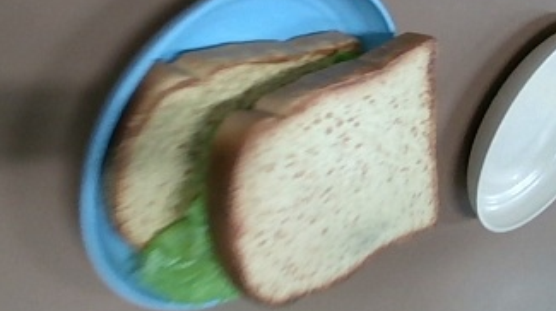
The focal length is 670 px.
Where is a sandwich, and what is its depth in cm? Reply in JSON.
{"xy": [272, 163], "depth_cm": 28.5}
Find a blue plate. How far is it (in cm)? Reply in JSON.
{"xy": [283, 4], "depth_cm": 32.5}
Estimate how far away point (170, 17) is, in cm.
30.3
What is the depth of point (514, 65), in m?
0.509
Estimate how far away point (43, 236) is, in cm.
31.8
